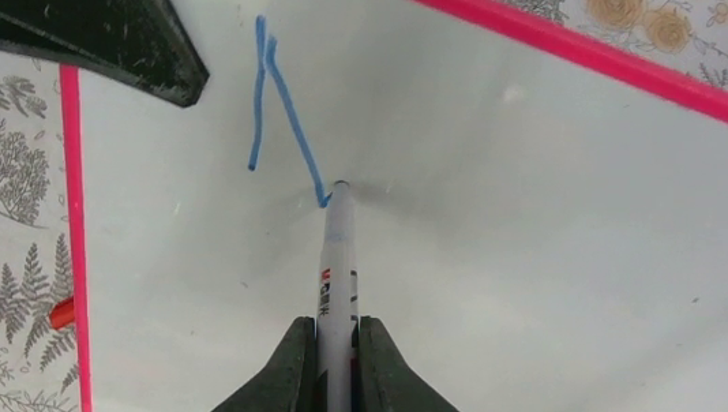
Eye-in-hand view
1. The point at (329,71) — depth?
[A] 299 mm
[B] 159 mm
B
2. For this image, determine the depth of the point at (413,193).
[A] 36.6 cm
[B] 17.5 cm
B
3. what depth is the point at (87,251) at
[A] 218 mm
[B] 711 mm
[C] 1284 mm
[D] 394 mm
A
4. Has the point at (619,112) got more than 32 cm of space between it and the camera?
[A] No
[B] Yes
A
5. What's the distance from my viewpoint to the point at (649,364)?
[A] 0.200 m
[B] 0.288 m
A
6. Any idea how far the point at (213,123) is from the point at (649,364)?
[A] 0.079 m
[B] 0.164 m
B
